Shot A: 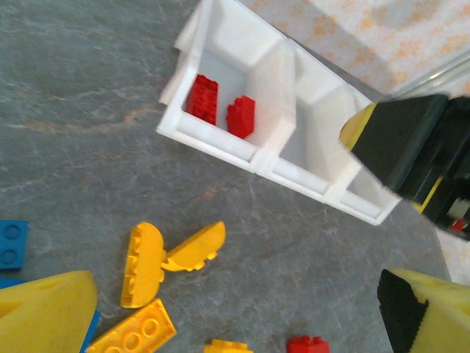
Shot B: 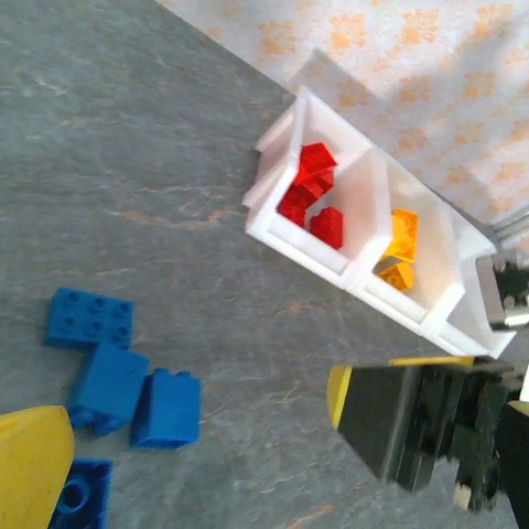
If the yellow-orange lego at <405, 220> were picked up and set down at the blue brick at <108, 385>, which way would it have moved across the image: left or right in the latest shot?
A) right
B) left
B)
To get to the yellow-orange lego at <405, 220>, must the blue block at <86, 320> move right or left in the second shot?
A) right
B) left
A)
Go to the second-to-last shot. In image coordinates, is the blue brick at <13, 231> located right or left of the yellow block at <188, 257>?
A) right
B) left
B)
